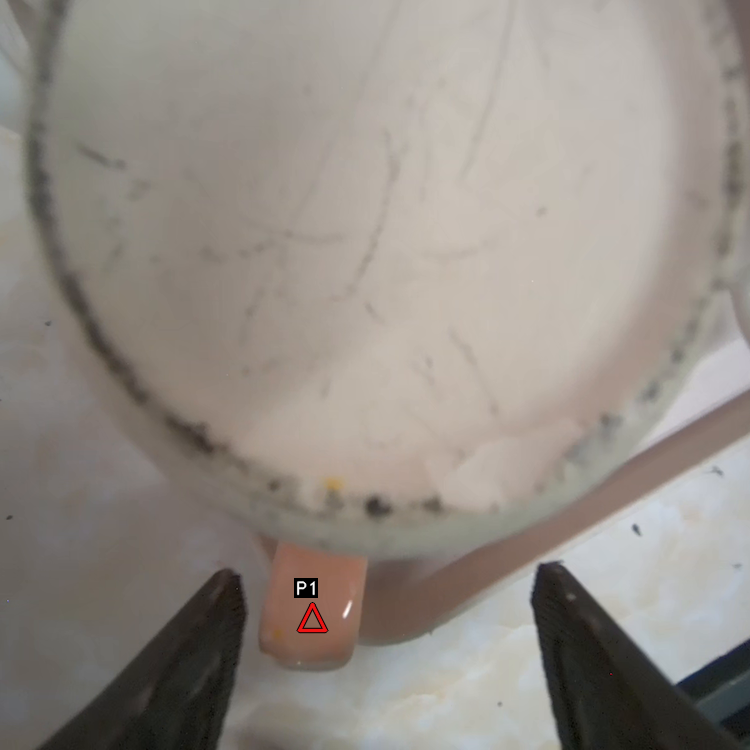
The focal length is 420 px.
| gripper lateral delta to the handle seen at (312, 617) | left by 13 mm |
